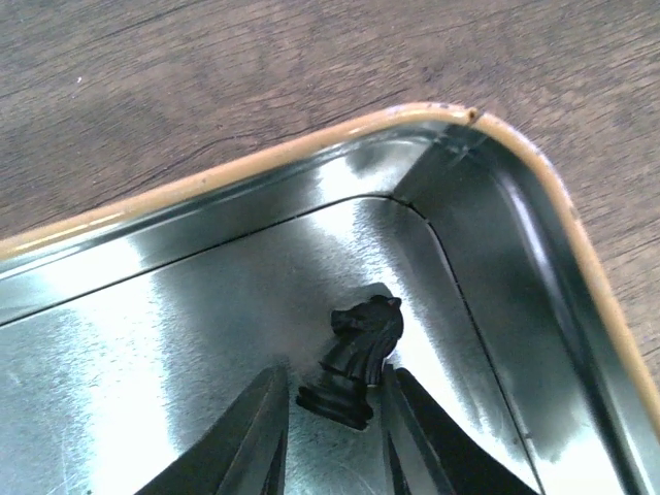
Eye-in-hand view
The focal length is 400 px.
The spot at pixel (301, 114) has a depth from the camera of 11.2cm.
The camera sees the spot at pixel (350, 320) at a depth of 10.0cm.
The spot at pixel (363, 466) and the spot at pixel (95, 22) are 14.2cm apart.
Seen from the camera, the spot at pixel (363, 466) lies further off than the spot at pixel (424, 436) by about 4.0cm.
From where the picture was taken, the spot at pixel (296, 48) is about 11.4cm away.
The vector from the spot at pixel (57, 192) to the spot at pixel (301, 114) has a length of 6.9cm.
